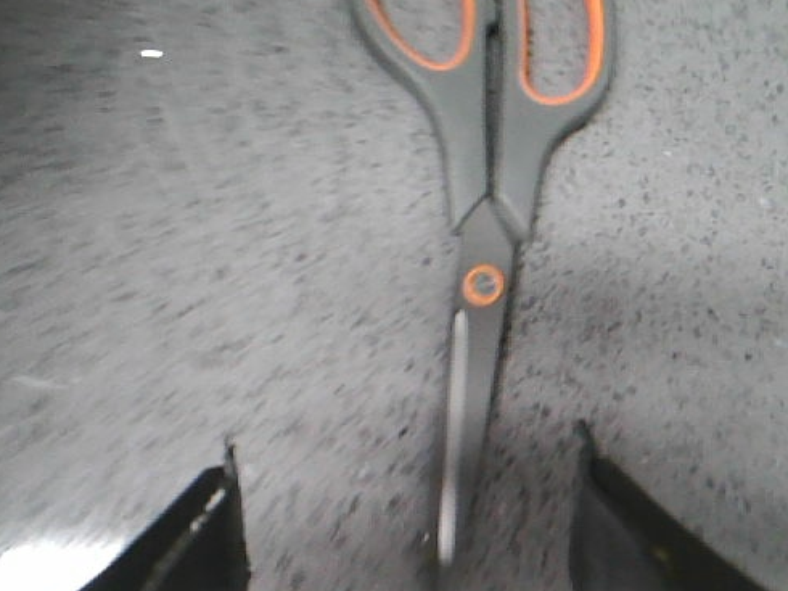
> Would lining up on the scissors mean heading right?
Yes.
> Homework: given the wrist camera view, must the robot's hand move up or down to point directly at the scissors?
up
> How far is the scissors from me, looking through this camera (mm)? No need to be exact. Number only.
224
